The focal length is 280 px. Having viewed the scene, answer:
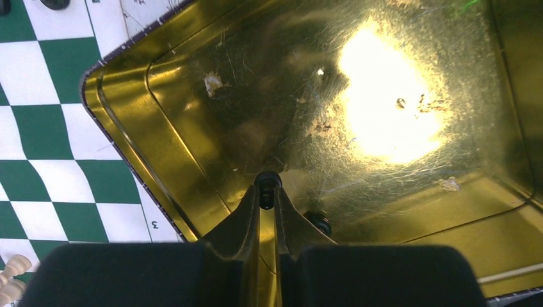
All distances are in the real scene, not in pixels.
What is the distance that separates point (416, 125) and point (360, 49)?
51mm

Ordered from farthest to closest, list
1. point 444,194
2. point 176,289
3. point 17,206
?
point 17,206, point 444,194, point 176,289

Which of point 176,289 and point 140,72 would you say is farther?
point 140,72

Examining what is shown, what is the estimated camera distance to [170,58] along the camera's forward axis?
0.494ft

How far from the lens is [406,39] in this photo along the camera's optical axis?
13.2cm

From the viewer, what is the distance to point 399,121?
5.83 inches

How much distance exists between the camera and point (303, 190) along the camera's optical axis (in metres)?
0.172

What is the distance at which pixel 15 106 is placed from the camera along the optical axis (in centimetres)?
17.7

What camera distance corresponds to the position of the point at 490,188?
156 mm

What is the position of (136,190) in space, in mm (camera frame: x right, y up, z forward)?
(-95, -24, 191)

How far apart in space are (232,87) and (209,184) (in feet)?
0.202

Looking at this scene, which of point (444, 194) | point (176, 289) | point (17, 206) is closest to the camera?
point (176, 289)

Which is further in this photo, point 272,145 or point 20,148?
point 20,148

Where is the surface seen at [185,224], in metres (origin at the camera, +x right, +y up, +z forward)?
(-0.044, -0.034, 0.138)

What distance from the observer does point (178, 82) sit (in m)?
0.155

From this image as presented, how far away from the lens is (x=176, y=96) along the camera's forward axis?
0.158m

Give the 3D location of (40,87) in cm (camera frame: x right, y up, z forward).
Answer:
(-14.6, 4.3, 17.0)

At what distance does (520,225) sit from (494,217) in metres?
0.013

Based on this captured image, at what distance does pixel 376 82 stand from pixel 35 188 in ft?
0.808

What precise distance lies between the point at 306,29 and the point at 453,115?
8.9cm

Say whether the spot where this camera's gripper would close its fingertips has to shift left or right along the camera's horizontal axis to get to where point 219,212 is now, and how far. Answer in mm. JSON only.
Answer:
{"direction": "left", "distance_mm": 31}

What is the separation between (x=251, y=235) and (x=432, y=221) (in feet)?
0.452

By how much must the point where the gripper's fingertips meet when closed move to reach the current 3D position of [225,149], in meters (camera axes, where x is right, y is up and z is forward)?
(-0.027, 0.023, 0.018)

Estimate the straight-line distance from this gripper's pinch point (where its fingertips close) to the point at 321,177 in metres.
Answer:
0.036

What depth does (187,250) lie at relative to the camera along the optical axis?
0.033 m

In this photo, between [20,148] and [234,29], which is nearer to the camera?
[234,29]

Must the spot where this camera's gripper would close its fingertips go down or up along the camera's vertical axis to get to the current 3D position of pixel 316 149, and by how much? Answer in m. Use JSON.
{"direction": "up", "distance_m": 0.022}
